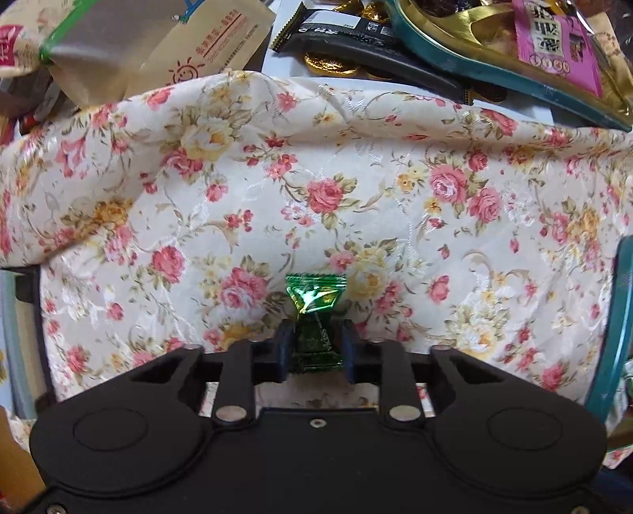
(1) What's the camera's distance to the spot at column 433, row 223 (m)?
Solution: 0.177 m
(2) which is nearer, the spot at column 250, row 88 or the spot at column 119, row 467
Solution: The spot at column 119, row 467
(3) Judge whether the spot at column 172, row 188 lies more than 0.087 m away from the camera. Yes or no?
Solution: Yes
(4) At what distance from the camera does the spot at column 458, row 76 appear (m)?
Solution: 0.154 m
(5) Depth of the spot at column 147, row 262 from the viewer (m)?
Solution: 0.177 m
